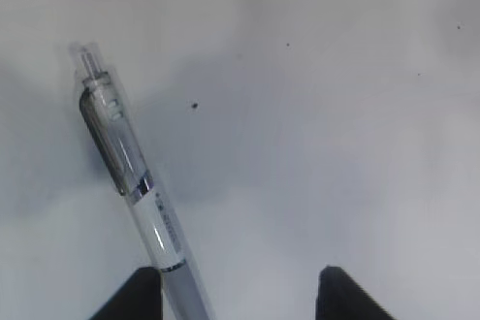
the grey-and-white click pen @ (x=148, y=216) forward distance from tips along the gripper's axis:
0.075 meters
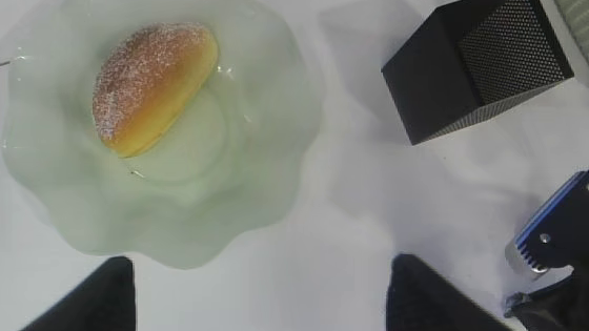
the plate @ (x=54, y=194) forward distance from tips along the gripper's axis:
0.216 meters
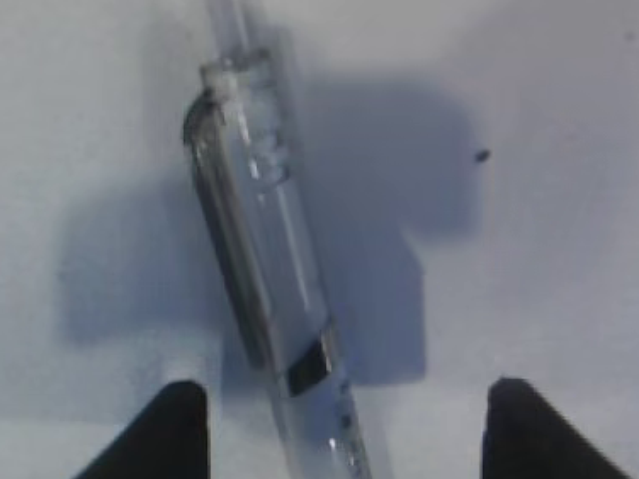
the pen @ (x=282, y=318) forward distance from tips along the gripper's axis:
0.011 meters
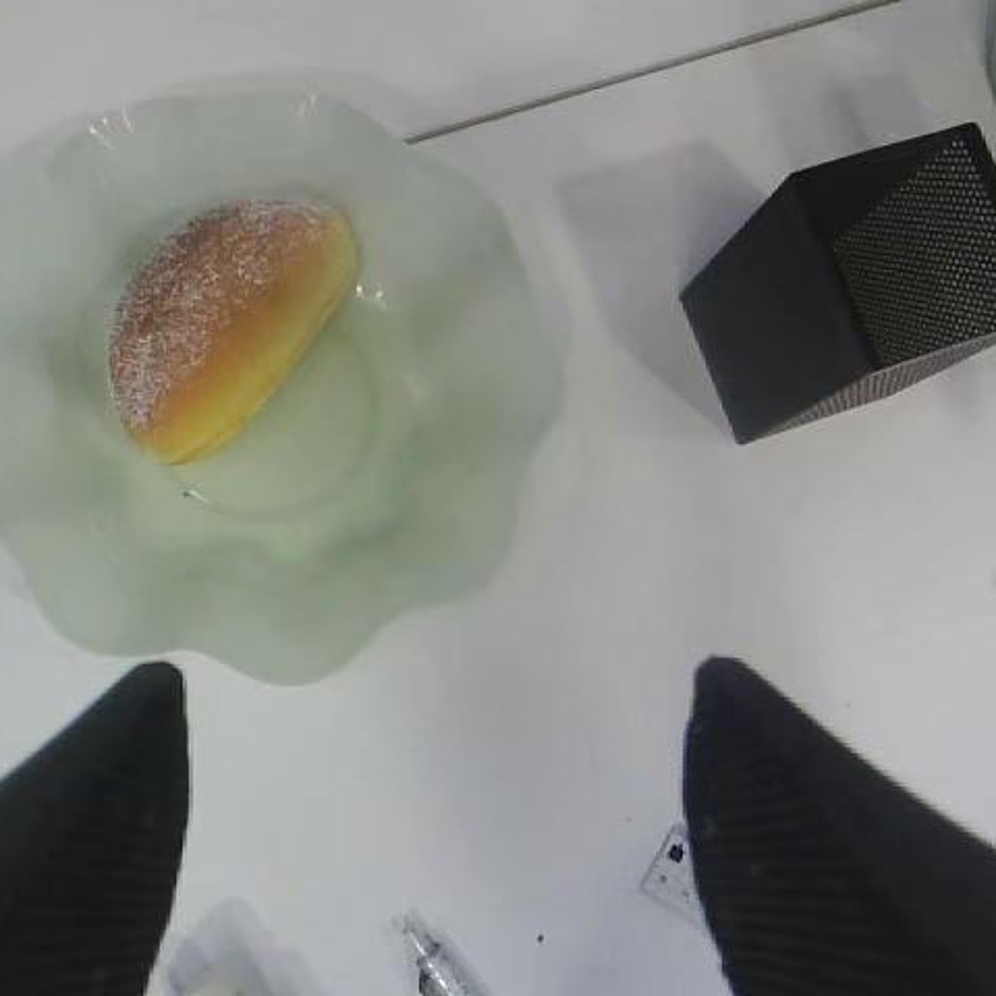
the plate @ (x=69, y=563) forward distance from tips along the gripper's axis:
0.217 meters
